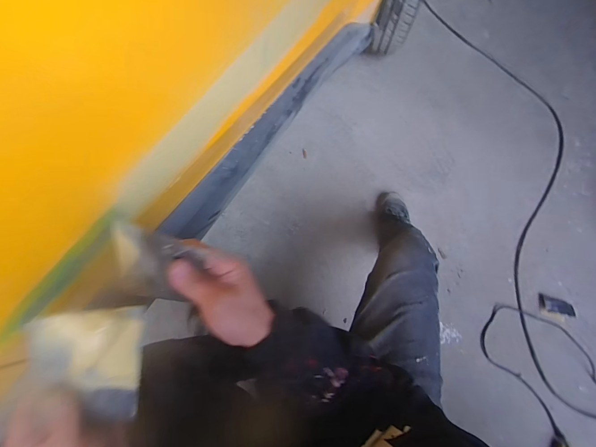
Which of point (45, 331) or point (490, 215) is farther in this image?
point (490, 215)

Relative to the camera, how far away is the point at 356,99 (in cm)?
118.2

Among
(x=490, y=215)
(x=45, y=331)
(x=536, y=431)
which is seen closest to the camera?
(x=45, y=331)

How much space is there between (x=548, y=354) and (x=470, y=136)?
0.879 metres

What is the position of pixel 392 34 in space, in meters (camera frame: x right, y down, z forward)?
(0.333, -0.668, 1.051)

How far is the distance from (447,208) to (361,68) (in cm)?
61.9

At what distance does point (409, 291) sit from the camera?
514 millimetres

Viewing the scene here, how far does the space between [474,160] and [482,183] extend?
0.345ft

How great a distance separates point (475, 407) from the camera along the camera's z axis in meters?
0.890

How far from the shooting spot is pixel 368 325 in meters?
0.543

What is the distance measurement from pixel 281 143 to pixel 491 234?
82.8 cm

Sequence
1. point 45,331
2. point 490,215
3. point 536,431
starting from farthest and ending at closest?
point 490,215 → point 536,431 → point 45,331

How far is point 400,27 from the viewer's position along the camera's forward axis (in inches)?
40.55

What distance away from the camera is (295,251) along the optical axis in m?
1.028

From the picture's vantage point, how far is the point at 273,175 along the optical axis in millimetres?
1044

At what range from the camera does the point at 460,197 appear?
3.561ft

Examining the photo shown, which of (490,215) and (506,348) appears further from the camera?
(490,215)

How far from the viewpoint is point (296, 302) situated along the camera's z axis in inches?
37.30

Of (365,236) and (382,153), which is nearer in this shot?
(365,236)

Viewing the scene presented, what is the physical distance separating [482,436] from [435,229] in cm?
63.3

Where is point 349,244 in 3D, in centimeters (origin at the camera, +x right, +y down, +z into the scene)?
(17.2, 7.0, 100.0)

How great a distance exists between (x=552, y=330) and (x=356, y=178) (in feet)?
2.610

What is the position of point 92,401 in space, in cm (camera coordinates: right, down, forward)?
(-17.9, 15.5, 25.9)
